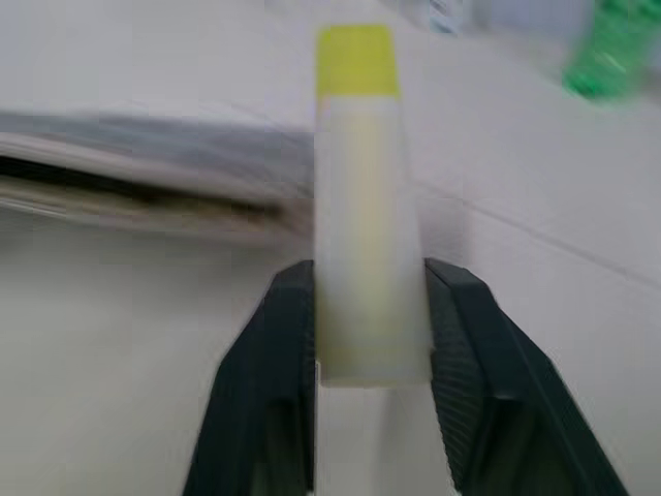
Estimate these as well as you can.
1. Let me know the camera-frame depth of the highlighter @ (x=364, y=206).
0.094 meters
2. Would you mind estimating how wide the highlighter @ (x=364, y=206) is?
0.023 meters
